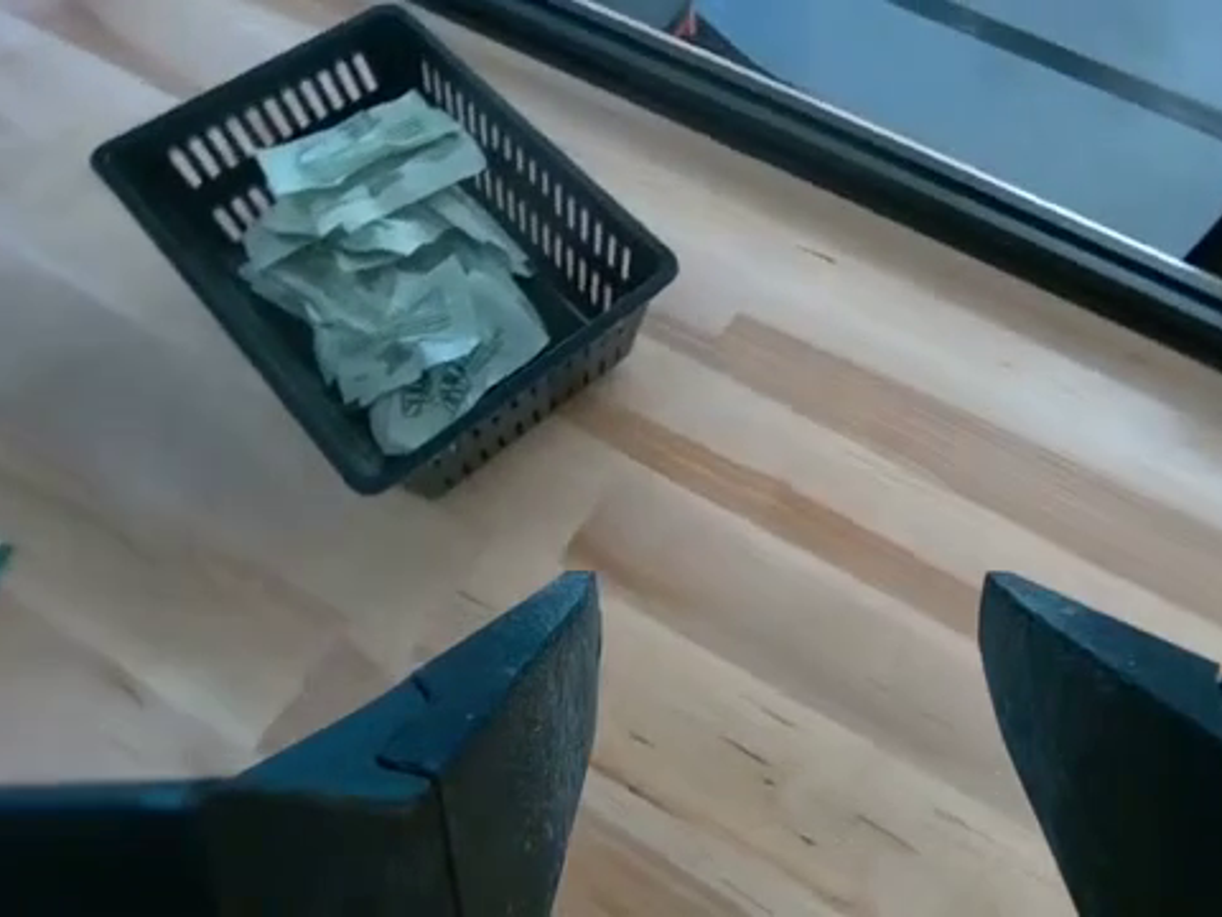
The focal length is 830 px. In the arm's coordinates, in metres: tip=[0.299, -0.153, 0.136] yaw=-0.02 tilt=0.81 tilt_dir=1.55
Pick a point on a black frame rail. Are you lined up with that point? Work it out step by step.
Black frame rail: pixel (961, 207)
Going straight down, the gripper lands at: (761, 742)
Error right in the image ≈ 0.077 m
Error up in the image ≈ 0.191 m
Image right, in the arm's axes = (cos(yaw), sin(yaw)) = (cos(-0.02), sin(-0.02)) = (1.000, -0.020)
Image up, in the arm's axes = (-sin(yaw), cos(yaw)) = (0.020, 1.000)
Move = error right × image right + error up × image up = 0.077 × (1.000, -0.020) + 0.191 × (0.020, 1.000) = (0.081, 0.189) m
Target = tip + move = (0.299, -0.153) + (0.081, 0.189) = (0.380, 0.036) m
Distance to move = √(0.081² + 0.189²) = 0.206 m
Lined up (within 0.02 m)? 0.206 ≥ 0.02, so no
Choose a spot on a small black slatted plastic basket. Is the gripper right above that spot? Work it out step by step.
Small black slatted plastic basket: pixel (182, 174)
Going straight down, the gripper lands at: (761, 742)
Error right in the image ≈ -0.192 m
Error up in the image ≈ 0.172 m
Image right, in the arm's axes = (cos(yaw), sin(yaw)) = (cos(-0.02), sin(-0.02)) = (1.000, -0.020)
Image up, in the arm's axes = (-sin(yaw), cos(yaw)) = (0.020, 1.000)
Move = error right × image right + error up × image up = -0.192 × (1.000, -0.020) + 0.172 × (0.020, 1.000) = (-0.189, 0.176) m
Target = tip + move = (0.299, -0.153) + (-0.189, 0.176) = (0.110, 0.023) m
Distance to move = √((-0.189)² + 0.176²) = 0.258 m
Lined up (within 0.02 m)? 0.258 ≥ 0.02, so no
